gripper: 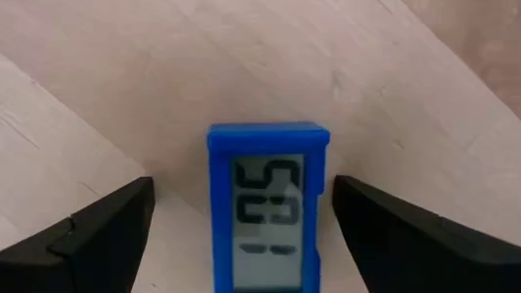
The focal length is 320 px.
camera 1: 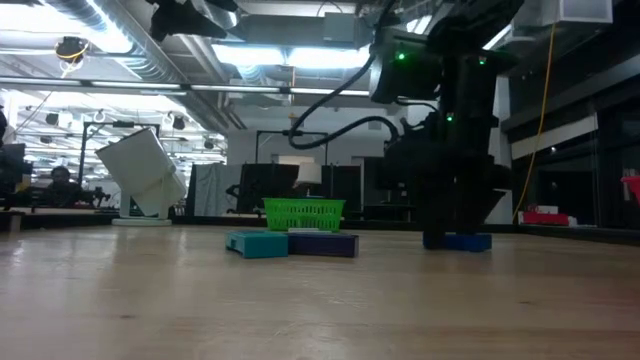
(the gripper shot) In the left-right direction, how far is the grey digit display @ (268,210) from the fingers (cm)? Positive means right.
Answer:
0.3
